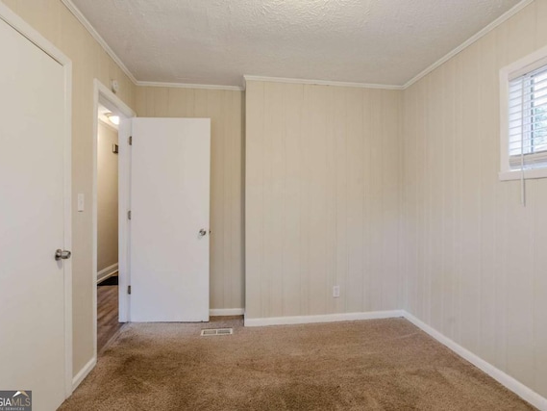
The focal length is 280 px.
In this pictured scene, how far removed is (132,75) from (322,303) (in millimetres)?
3029

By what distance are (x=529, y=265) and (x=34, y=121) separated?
2.97 m

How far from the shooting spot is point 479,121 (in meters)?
2.06

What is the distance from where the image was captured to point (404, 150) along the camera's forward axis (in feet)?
9.80

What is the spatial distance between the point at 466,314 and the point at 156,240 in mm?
2840

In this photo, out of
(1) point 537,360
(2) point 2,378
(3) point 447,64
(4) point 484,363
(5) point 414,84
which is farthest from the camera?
(5) point 414,84

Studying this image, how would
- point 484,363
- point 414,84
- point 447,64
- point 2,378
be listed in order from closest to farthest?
1. point 2,378
2. point 484,363
3. point 447,64
4. point 414,84

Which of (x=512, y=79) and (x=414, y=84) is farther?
(x=414, y=84)

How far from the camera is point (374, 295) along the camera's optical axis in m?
3.00

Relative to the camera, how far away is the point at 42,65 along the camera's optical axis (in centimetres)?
155

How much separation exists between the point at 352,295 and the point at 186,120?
251 cm

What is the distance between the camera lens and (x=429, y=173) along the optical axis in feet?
8.54

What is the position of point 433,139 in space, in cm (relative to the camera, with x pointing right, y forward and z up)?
(147, 255, 61)

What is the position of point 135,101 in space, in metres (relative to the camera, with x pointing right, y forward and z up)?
(-1.47, 2.98, 1.10)

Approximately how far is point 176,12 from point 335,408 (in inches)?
107

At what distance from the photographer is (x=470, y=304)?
2.14 metres

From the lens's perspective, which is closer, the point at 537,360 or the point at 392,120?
the point at 537,360

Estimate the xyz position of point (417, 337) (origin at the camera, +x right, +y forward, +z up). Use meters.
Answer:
(1.33, 2.55, -1.21)

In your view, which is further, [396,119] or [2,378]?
[396,119]

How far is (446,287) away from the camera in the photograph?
2398 millimetres

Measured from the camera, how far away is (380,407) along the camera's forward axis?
1664mm

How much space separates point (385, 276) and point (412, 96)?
1.91m

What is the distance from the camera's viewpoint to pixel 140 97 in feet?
9.90
